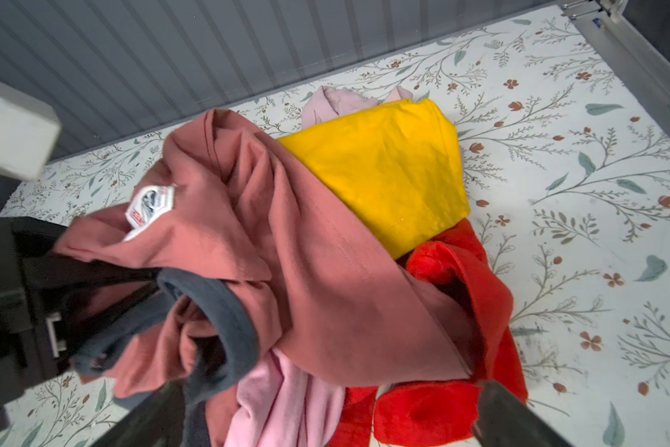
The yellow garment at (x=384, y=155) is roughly 12.1 cm across.
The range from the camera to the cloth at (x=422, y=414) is 22.2 cm.
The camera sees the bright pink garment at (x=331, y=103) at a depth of 45.5 cm.
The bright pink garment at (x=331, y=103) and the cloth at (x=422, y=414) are 39.4 cm apart.
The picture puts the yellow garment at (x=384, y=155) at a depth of 22.9 cm.
